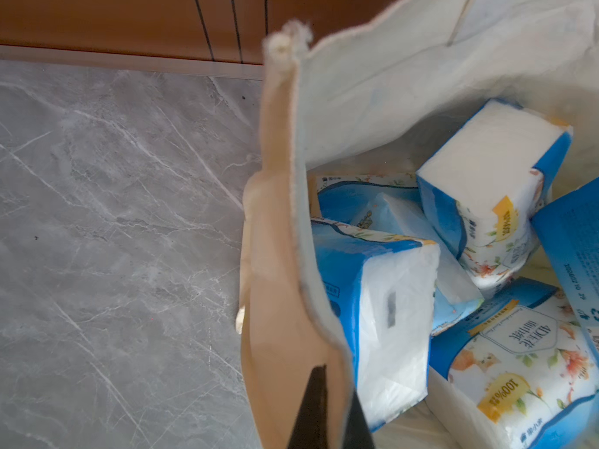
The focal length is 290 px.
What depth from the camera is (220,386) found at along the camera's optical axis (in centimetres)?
32.6

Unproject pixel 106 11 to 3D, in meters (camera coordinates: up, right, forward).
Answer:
(0.219, -0.209, 0.342)

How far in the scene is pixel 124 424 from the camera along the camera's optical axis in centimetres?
31.6

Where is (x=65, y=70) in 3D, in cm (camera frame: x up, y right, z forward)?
(17.1, -27.3, 37.7)

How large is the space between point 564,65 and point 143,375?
0.419m

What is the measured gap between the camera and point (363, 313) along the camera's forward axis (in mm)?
114

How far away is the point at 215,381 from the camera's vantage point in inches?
12.88

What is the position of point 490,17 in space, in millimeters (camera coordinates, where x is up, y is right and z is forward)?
(71, 70, 97)

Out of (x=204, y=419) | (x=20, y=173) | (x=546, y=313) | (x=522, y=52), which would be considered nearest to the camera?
(x=522, y=52)

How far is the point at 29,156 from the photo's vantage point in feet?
1.171

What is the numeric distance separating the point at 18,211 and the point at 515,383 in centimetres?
47.7

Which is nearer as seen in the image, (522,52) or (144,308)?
(522,52)

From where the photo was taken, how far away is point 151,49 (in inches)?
15.40

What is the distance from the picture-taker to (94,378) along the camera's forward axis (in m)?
0.322

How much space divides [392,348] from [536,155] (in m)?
0.126

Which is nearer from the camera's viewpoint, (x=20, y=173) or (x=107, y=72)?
(x=20, y=173)

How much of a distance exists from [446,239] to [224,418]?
0.933 feet

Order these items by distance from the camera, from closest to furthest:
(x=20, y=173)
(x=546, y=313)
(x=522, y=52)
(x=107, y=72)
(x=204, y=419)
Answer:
1. (x=522, y=52)
2. (x=546, y=313)
3. (x=204, y=419)
4. (x=20, y=173)
5. (x=107, y=72)

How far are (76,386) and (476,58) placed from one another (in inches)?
16.59

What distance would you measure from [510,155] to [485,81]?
0.135ft

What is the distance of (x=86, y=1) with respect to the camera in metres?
0.333

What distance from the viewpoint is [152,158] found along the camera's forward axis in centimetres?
36.5

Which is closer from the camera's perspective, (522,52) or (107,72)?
(522,52)
